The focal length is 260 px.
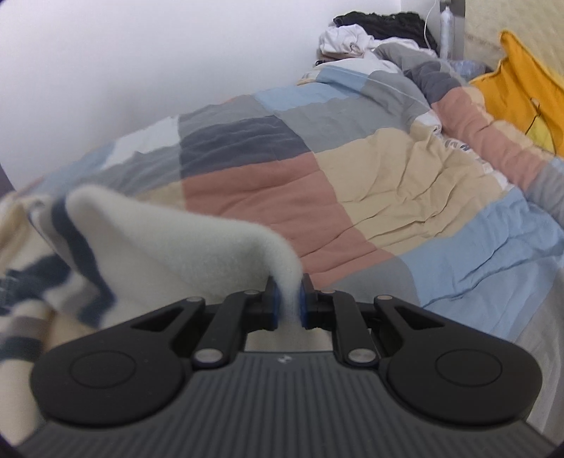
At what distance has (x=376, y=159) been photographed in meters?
0.326

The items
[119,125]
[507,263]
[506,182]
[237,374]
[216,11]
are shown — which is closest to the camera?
[237,374]

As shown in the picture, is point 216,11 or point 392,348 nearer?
point 392,348

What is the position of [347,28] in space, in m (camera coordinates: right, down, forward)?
(0.241, -0.772, 0.825)

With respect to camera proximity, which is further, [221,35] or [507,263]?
[221,35]

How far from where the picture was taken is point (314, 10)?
84.2 centimetres

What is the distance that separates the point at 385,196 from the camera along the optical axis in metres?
0.282

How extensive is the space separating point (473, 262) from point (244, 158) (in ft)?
1.049

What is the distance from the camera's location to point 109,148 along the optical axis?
490 mm

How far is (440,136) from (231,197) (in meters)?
0.335

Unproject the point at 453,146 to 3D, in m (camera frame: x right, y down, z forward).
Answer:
(0.275, -0.121, 0.355)

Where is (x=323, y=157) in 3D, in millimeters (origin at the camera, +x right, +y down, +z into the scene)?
(48, -83, 338)

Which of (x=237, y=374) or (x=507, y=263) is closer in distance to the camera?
(x=237, y=374)

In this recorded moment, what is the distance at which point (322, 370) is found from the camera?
0.052m

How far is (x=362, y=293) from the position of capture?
0.191 meters

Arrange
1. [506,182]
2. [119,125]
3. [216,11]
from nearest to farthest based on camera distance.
1. [506,182]
2. [216,11]
3. [119,125]

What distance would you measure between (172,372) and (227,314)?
32 mm

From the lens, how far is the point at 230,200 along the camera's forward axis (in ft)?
0.970

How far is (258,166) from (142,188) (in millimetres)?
175

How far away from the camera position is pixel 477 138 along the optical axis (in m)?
0.352

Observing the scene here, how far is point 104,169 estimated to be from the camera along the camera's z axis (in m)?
0.414

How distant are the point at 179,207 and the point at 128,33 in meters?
0.912

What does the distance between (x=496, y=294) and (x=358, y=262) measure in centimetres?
16.3
